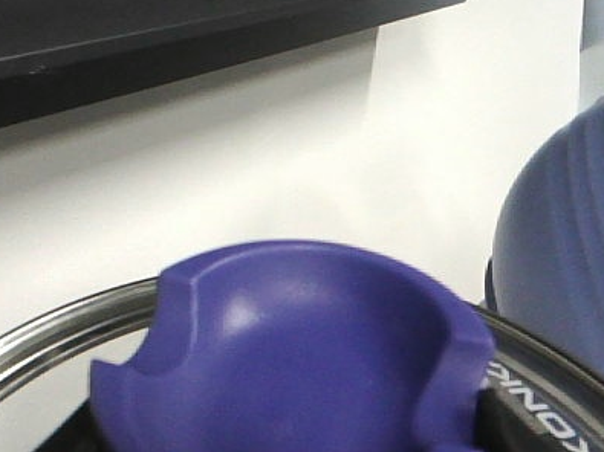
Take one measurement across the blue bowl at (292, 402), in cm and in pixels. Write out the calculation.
Real span ≈ 5.4 cm
Edges: (92, 372), (473, 409)
Span in the image = √((473 - 92)² + (409 - 372)²) = 383 px
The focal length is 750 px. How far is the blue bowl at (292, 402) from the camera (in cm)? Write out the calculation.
Depth = focal length · real span / span in the image = 750 · 5.4 / 383 = 10.6 cm
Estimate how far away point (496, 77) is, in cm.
64.8
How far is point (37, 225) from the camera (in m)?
0.327
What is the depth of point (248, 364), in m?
0.118
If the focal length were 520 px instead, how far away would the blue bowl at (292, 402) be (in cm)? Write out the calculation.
Depth = focal length · real span / span in the image = 520 · 5.4 / 383 = 7.3 cm
